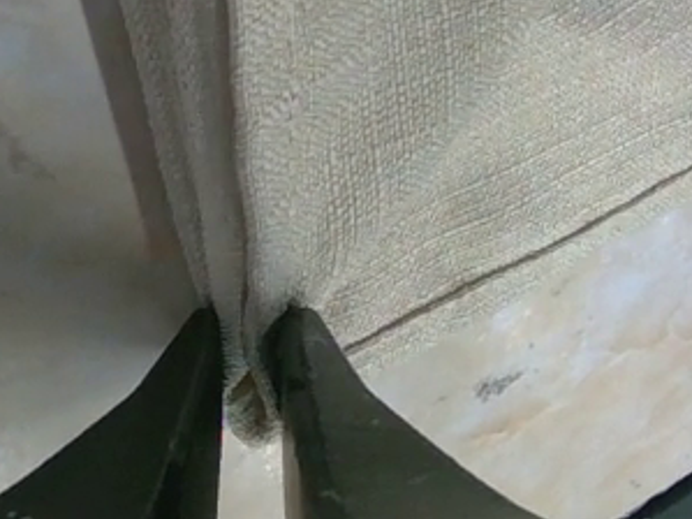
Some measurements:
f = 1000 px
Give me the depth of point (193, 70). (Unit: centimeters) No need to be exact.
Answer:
12 cm
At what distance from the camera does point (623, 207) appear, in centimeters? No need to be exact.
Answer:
19 cm
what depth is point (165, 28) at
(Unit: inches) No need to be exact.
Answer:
5 in
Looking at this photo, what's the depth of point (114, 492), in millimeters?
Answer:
80 mm
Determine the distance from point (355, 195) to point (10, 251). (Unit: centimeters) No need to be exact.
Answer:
5 cm
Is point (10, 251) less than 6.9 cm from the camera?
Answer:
no
